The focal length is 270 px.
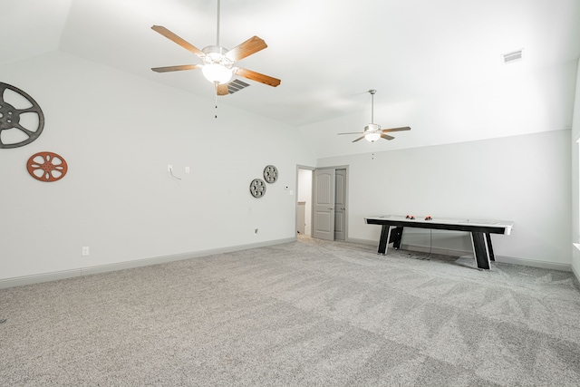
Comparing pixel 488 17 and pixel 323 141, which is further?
pixel 323 141

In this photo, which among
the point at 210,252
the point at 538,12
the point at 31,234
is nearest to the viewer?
the point at 538,12

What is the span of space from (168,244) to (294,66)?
3646 mm

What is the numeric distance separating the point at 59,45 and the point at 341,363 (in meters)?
4.93

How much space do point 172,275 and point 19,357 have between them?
2096 millimetres

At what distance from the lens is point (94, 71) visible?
4008mm

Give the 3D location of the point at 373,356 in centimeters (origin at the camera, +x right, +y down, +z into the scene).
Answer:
(62, 120, 199)

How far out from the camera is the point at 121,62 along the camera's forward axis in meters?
4.01

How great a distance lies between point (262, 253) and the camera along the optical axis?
222 inches

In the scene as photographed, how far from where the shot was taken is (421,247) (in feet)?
20.1

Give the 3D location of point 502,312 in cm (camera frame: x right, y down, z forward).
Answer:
(222, 124, 283)

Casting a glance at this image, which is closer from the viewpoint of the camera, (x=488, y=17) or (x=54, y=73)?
(x=488, y=17)

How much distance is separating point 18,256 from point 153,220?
167 centimetres

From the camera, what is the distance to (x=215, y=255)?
5.39 metres

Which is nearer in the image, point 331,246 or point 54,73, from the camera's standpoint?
point 54,73

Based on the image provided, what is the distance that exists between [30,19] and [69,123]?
1.35 metres

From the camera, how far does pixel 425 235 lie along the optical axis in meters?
6.07

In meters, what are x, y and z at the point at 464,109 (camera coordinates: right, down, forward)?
(3.23, -1.56, 5.02)

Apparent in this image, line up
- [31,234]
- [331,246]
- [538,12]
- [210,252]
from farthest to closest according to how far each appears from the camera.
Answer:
[331,246] > [210,252] > [31,234] > [538,12]

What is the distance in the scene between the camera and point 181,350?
2.05 metres

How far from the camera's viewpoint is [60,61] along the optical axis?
3.72 meters

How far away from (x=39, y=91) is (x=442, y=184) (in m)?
7.10

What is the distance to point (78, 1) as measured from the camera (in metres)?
2.72
